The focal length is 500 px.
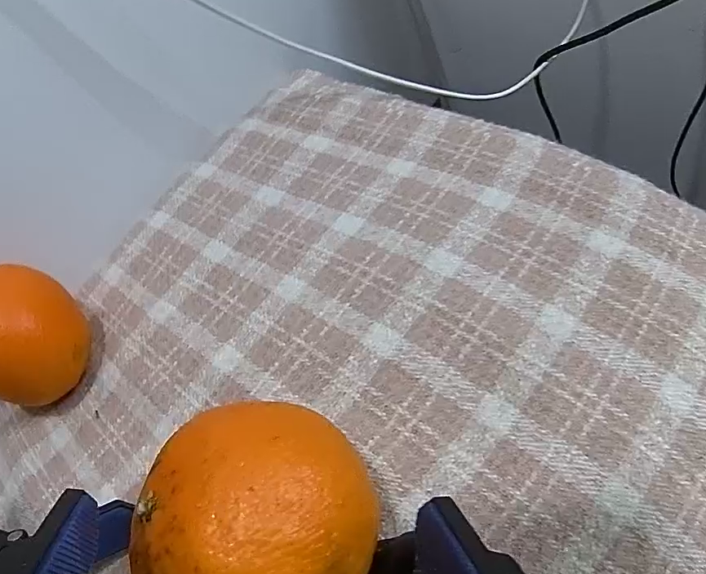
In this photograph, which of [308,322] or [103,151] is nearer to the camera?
[308,322]

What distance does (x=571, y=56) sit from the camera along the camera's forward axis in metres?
0.323

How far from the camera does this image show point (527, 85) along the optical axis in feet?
1.230

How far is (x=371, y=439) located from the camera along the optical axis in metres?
0.160

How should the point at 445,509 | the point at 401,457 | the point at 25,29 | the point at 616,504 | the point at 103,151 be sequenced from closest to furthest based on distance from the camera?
the point at 445,509, the point at 616,504, the point at 401,457, the point at 25,29, the point at 103,151

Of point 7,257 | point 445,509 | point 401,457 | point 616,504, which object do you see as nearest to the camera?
point 445,509

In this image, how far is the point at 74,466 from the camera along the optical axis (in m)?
0.188

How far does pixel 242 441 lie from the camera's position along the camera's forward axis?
0.114m

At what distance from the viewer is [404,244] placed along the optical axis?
200 millimetres

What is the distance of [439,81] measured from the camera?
0.435 meters

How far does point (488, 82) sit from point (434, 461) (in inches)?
13.94

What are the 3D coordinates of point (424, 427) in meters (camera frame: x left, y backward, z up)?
(-0.024, -0.157, -0.044)

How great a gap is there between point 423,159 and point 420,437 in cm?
12.6

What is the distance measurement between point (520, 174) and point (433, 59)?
268 millimetres

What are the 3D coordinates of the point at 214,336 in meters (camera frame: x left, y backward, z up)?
(0.058, -0.205, -0.021)

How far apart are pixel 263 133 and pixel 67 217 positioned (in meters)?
0.117

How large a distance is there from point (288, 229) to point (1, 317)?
0.137m

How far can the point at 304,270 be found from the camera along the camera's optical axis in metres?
0.209

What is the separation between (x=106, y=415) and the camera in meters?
0.200

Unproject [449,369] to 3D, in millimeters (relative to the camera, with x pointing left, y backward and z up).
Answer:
(-33, -166, -27)

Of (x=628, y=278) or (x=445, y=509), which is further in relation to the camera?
(x=628, y=278)

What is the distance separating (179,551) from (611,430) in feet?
0.419
